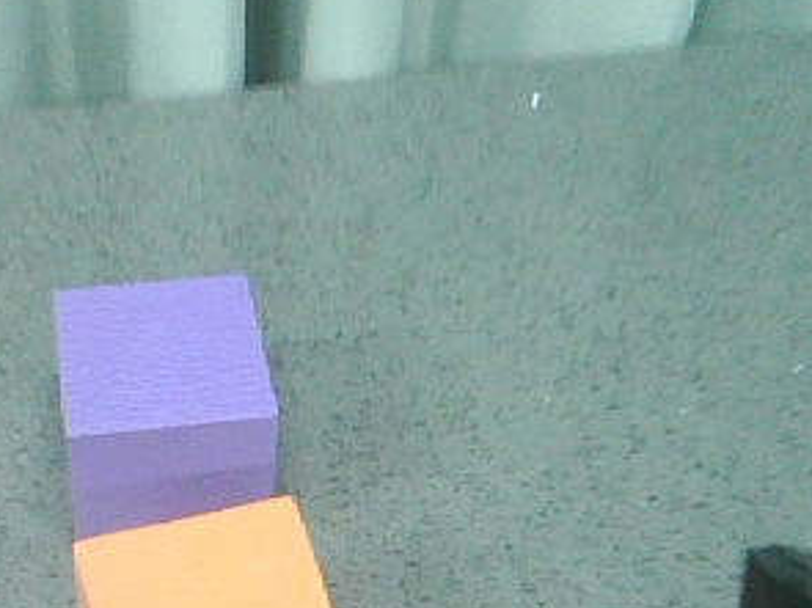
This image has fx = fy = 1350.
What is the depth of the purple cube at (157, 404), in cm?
38.2
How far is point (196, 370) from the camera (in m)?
0.39
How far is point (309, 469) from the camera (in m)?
0.44
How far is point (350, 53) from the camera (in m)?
0.60
